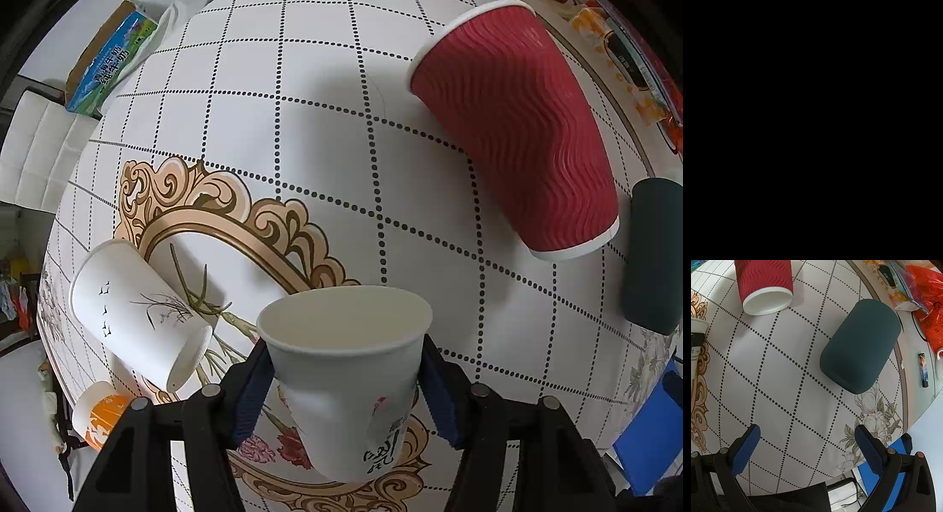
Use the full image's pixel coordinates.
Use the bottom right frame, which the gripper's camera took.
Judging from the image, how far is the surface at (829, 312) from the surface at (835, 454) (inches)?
10.1 inches
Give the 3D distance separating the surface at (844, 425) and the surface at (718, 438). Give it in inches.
9.3 inches
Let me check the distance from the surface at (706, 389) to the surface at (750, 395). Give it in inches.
3.6 inches
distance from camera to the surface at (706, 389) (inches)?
5.4 inches
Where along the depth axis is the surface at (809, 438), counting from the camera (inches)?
7.3 inches
